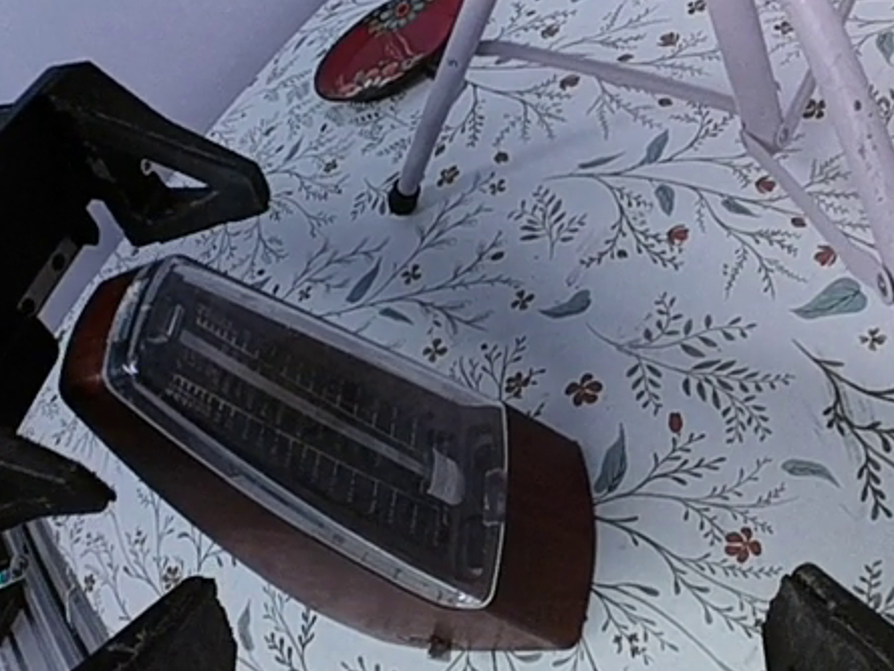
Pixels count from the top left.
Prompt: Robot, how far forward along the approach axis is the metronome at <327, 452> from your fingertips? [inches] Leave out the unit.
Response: 2.9

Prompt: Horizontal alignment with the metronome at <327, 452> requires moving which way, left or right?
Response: left

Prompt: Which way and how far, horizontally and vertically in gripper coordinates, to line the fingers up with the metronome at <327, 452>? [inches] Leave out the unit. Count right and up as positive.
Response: [-1.7, -1.2]

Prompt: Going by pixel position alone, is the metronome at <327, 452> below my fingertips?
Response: no

